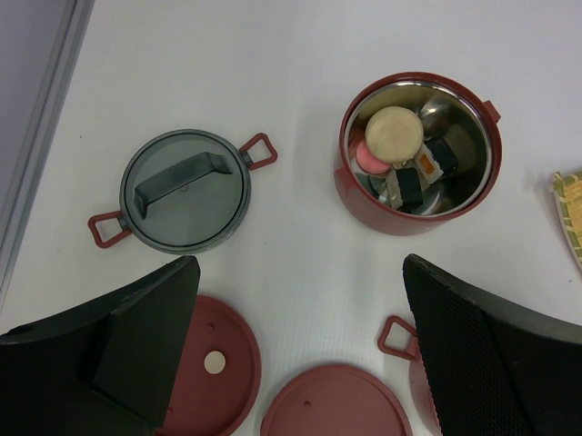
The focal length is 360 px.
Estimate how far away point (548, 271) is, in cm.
37.9
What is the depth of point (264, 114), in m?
0.425
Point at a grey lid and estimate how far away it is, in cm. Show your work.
Position in the image: (185, 195)
Endpoints: (121, 191), (249, 191)
Apparent span = 249 - 121 = 128 px
Actual span ~ 14.2 cm
Depth = focal length * actual span / apparent span = 360 * 14.2 / 128 = 39.9 cm
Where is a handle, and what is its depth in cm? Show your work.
Position in the image: (253, 165)
Endpoints: (244, 158), (272, 144)
Apparent span = sqrt((272 - 244)**2 + (158 - 144)**2) = 31 px
Actual span ~ 3.5 cm
Depth = focal length * actual span / apparent span = 360 * 3.5 / 31 = 40.6 cm
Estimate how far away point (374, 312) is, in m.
0.370
